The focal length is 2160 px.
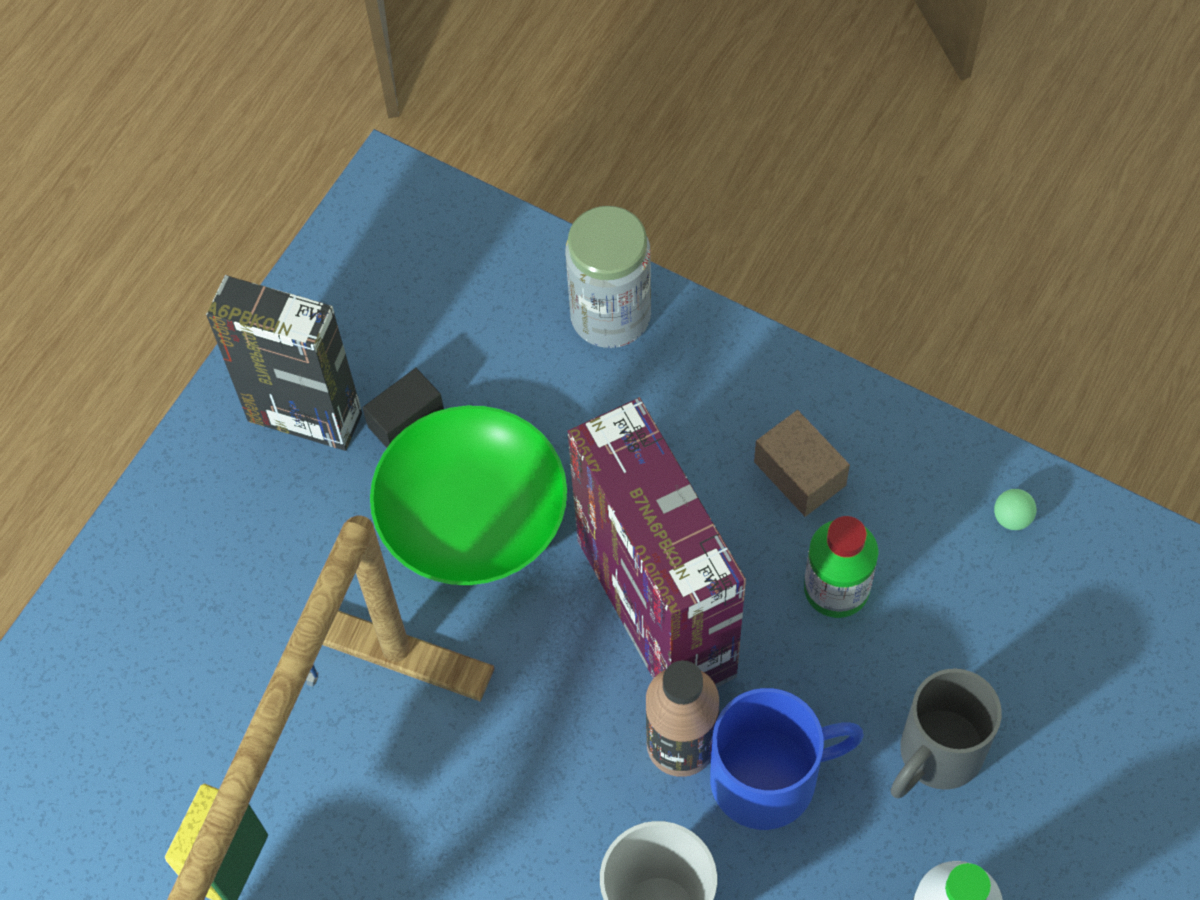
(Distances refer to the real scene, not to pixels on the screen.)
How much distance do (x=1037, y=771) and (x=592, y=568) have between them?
0.397 meters

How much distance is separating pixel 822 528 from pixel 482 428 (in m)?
0.313

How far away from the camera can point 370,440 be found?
1.862m

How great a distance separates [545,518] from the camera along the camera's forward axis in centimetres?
180.9

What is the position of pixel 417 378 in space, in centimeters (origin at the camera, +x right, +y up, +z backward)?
(-15.5, 6.1, -184.1)

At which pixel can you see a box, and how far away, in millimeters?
(286, 361), 1731 millimeters

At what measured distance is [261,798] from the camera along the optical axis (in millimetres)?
1727

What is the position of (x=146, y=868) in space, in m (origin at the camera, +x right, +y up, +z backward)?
(-0.357, -0.330, -1.705)

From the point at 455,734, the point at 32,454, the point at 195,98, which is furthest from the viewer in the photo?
the point at 195,98

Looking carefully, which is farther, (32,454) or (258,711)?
(32,454)

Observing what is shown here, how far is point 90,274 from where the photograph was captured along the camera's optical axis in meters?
2.641

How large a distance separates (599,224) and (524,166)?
915 mm

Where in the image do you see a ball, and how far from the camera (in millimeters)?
(1015, 509), 1783 millimeters

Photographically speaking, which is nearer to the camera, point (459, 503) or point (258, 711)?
point (258, 711)

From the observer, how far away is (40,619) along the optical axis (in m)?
1.799

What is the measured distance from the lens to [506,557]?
1.800m

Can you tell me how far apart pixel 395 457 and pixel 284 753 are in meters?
0.266

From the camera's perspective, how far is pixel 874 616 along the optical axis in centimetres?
178.0

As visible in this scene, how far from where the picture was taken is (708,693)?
1.627 metres
